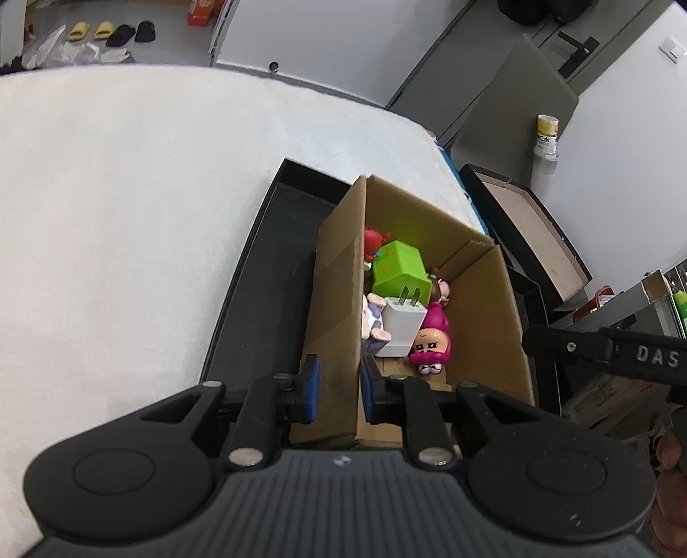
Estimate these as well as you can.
The point at [282, 307] is at a depth of 264 mm.
Measured from the camera, the point at [276, 93] is 439 mm away.
Of the point at [315, 210] and the point at [148, 256], nearest the camera position is the point at [148, 256].
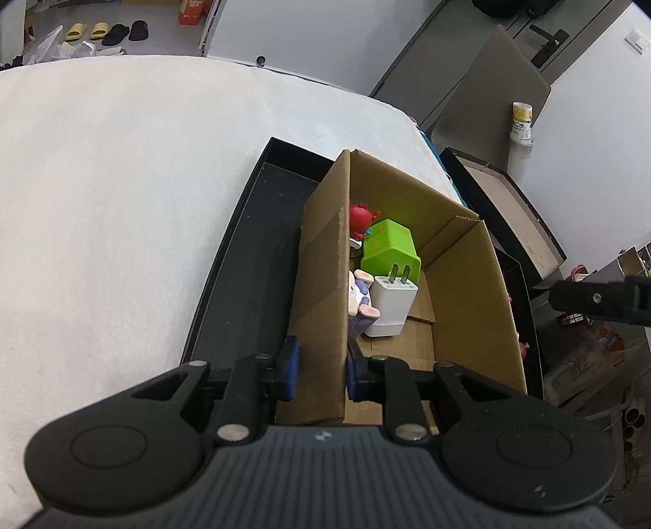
The point at [234, 37] is at a depth of 1034 mm.
Measured from the camera, the point at [170, 98] is 304 mm away.
Of the point at [562, 335] and the point at [211, 200], nearest the camera position is the point at [211, 200].
